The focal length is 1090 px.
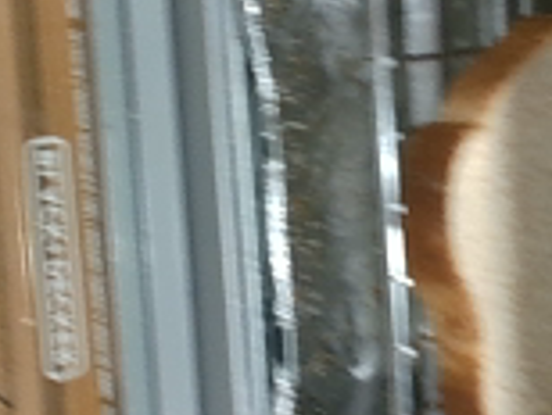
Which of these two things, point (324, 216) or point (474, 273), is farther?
point (324, 216)

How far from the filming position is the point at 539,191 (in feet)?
1.00

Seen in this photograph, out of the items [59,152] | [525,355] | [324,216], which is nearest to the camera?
[59,152]

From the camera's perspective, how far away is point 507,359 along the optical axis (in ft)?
0.95

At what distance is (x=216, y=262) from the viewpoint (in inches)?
11.73

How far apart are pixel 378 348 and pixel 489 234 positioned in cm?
11.7

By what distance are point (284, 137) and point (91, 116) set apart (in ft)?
0.27

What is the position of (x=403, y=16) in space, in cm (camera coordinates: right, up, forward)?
(4.4, 6.6, 37.4)

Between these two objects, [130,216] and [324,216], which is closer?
[130,216]

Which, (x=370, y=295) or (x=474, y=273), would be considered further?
(x=370, y=295)

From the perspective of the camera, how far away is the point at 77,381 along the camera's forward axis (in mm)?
291

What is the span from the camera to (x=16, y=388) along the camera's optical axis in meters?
0.34

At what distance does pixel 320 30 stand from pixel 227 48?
0.08 m

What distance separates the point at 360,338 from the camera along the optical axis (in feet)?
1.25

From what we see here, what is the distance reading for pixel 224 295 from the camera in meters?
0.30

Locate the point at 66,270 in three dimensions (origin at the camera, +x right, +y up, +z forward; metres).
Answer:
(-0.053, -0.016, 0.278)

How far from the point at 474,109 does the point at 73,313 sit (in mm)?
114

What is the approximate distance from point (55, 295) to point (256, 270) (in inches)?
2.17

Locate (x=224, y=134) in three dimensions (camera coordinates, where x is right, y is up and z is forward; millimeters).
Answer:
(-14, 20, 292)

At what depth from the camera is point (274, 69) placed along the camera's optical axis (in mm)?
336

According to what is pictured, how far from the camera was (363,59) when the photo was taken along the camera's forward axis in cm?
37.8

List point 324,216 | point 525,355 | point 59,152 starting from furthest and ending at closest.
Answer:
1. point 324,216
2. point 525,355
3. point 59,152
